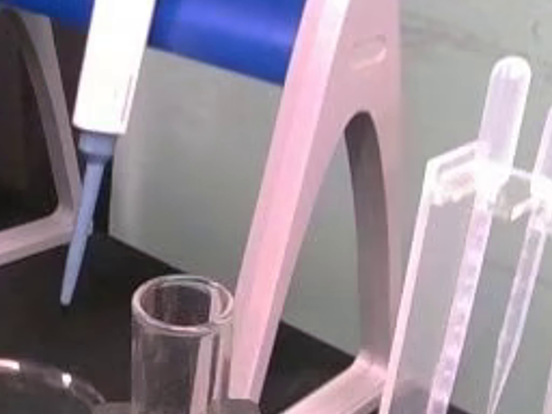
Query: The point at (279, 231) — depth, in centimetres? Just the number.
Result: 38.2
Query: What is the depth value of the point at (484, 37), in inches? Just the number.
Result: 30.3
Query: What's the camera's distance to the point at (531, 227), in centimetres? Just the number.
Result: 36.0
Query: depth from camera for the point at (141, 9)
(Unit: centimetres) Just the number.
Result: 41.2
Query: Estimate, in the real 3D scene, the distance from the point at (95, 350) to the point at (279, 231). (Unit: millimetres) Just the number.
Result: 215
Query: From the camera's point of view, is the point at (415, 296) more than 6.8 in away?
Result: yes
